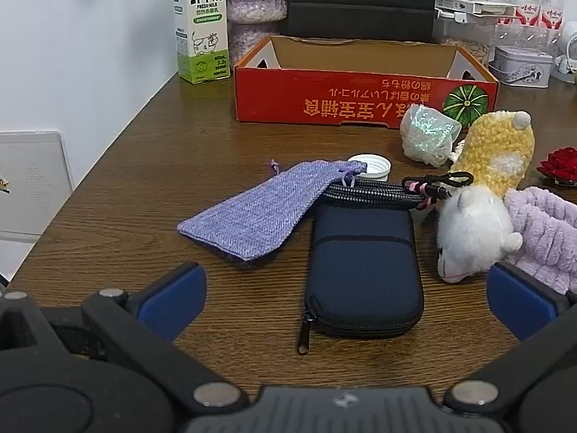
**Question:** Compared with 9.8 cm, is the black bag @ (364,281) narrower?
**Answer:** Yep

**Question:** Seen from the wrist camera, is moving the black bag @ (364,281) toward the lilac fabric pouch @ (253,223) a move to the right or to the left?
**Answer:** Left

